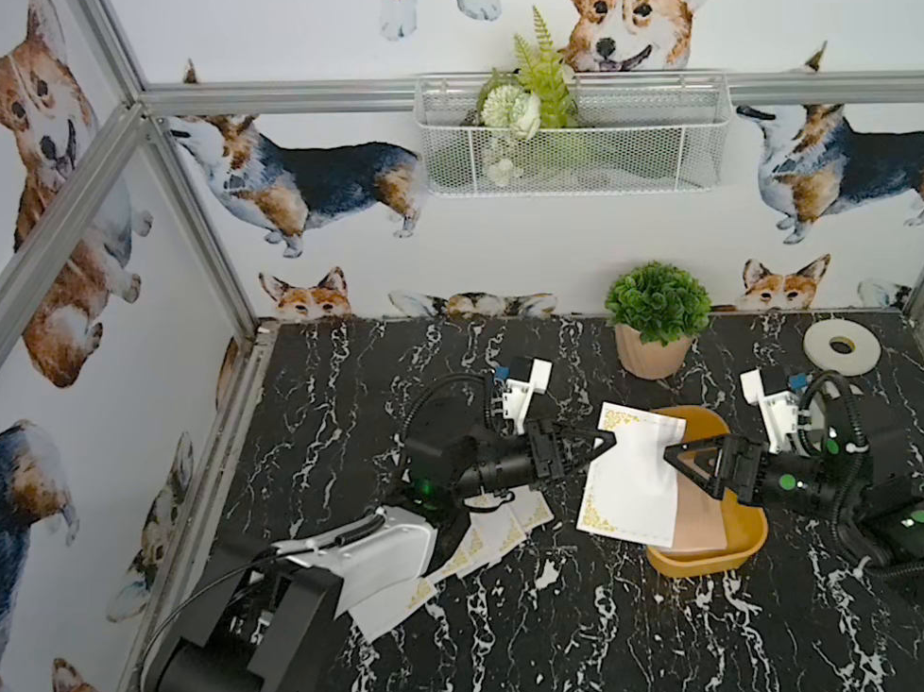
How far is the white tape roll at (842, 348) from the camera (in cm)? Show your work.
Endpoints: (803, 348), (881, 348)
Physical size ≈ 13.1 cm
Apparent size = 881 - 803 = 78 px
Focal length ≈ 710 px
Depth = focal length × physical size / apparent size = 710 × 13.1 / 78 = 119.2 cm
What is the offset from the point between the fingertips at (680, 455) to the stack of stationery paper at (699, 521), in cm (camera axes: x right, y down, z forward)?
6.2, 11.3, 20.2
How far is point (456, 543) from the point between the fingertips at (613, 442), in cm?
20.5
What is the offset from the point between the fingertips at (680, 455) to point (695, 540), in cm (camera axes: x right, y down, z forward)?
5.2, 13.4, 17.8
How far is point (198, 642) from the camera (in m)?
0.47
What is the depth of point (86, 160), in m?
0.84
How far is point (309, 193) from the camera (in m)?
1.08
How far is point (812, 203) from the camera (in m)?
1.11
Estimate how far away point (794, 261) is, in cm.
119.9
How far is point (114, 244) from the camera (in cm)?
89.5
